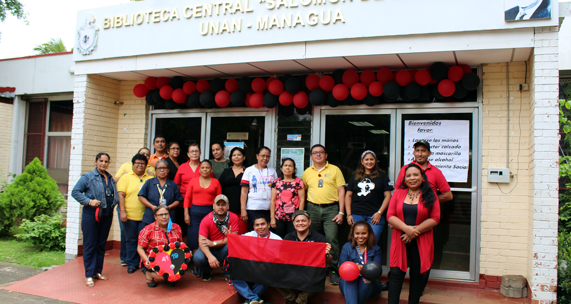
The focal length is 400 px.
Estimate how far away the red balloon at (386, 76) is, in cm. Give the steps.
Opposite edges: (376, 78), (392, 72)
Physical size ≈ 22.3 cm
Size in the image = √((392 - 376)² + (78 - 72)²) = 17 px
Depth = focal length × physical size / size in the image = 400 × 22.3 / 17 = 524.7 cm
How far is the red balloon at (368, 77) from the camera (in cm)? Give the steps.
Opposite edges: (361, 82), (374, 72)
Physical size ≈ 21.8 cm
Size in the image = √((374 - 361)² + (82 - 72)²) = 16 px
Depth = focal length × physical size / size in the image = 400 × 21.8 / 16 = 545.0 cm
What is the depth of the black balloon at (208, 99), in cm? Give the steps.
Opposite edges: (208, 90), (208, 108)
Physical size ≈ 27.5 cm
Size in the image = 108 - 90 = 18 px
Depth = focal length × physical size / size in the image = 400 × 27.5 / 18 = 611.1 cm
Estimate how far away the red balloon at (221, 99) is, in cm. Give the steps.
Opposite edges: (222, 90), (222, 107)
Physical size ≈ 26.3 cm
Size in the image = 107 - 90 = 17 px
Depth = focal length × physical size / size in the image = 400 × 26.3 / 17 = 618.8 cm
